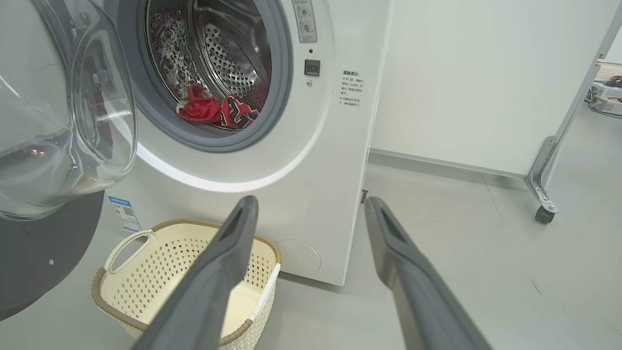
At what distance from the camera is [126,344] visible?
46.1 centimetres

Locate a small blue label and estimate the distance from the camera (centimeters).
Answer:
[124, 212], 62.5 centimeters

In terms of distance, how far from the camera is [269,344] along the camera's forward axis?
48.9 cm

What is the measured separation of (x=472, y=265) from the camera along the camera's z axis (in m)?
0.697

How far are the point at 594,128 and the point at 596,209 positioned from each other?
1030mm

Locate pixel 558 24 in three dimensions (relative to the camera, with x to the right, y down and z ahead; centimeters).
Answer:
(63.8, -38.8, 70.6)

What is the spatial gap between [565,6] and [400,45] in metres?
0.403

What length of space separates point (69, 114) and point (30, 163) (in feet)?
0.181

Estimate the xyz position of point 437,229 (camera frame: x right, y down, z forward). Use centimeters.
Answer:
(36.1, 15.6, 80.5)

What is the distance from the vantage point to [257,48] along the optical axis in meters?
0.693

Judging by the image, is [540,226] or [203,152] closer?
[203,152]

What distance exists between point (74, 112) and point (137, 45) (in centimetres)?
28.5

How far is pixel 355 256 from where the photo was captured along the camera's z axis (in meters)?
0.685

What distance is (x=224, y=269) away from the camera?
7.1 cm

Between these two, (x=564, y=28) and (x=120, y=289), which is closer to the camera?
(x=120, y=289)

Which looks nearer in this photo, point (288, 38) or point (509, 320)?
point (288, 38)

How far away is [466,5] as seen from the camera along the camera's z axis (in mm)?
740

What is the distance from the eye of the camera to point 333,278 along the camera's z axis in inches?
22.30
